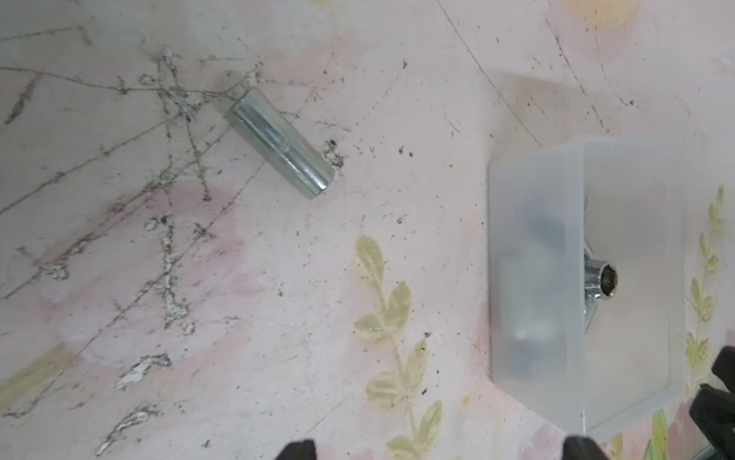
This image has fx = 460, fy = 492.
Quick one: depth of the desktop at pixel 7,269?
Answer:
17.0 centimeters.
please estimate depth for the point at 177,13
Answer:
18.9 centimeters.
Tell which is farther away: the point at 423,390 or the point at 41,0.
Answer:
The point at 423,390.
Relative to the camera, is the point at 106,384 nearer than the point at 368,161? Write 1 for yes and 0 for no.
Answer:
1
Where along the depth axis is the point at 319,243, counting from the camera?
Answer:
22.2 centimeters.
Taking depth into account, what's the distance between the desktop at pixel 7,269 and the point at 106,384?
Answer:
4.8 centimeters.
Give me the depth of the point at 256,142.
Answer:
19.5 centimeters.
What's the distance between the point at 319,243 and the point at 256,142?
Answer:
5.3 centimeters.
